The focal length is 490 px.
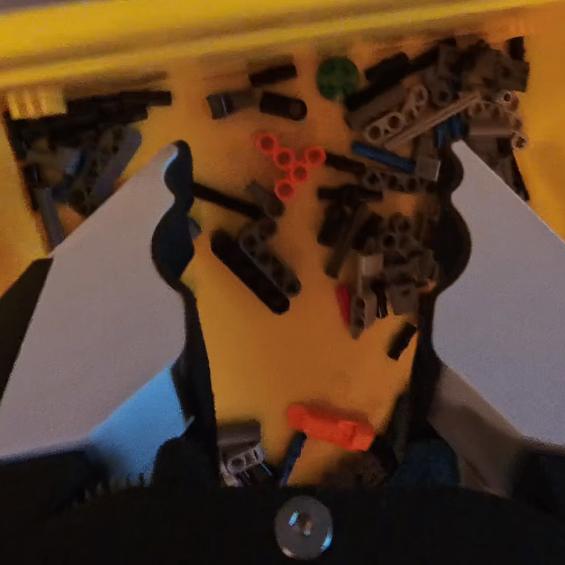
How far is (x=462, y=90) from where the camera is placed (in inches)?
6.57

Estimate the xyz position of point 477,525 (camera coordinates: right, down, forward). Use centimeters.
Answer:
(2.0, 2.4, 5.5)

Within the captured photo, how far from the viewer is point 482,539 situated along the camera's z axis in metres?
0.05

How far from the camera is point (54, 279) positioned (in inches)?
3.56

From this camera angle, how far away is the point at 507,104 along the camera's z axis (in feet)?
0.55

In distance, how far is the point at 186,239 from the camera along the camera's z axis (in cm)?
10.8

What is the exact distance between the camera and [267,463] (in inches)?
8.77

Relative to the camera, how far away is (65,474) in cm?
6.7

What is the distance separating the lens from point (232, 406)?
21.3cm

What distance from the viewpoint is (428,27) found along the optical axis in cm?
11.9
